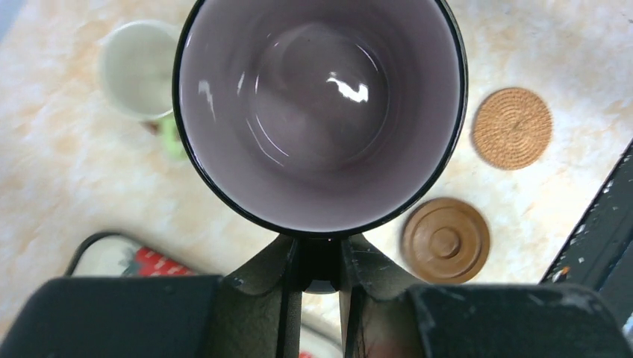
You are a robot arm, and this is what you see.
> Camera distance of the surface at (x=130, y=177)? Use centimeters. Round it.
38 centimeters
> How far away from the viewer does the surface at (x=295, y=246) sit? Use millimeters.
105 millimeters
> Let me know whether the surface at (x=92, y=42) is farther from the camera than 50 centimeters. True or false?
false
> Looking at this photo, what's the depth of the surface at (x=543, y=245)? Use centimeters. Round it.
40 centimeters
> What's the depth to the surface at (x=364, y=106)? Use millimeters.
135 millimeters
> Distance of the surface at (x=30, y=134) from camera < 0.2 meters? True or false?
false
